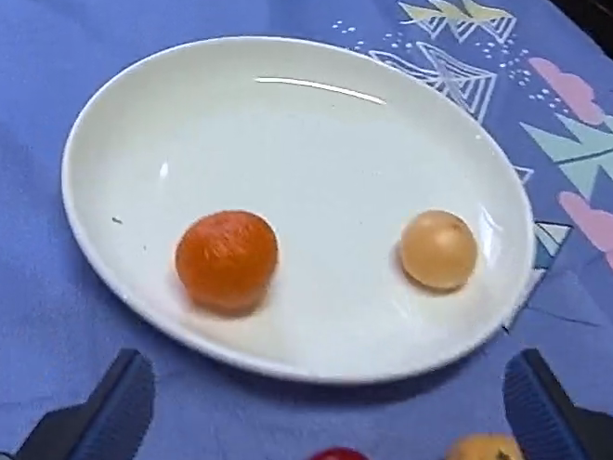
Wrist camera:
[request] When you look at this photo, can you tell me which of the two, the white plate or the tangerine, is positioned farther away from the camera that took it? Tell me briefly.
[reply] The white plate lies farther out.
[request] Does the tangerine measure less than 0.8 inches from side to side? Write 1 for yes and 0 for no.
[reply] 0
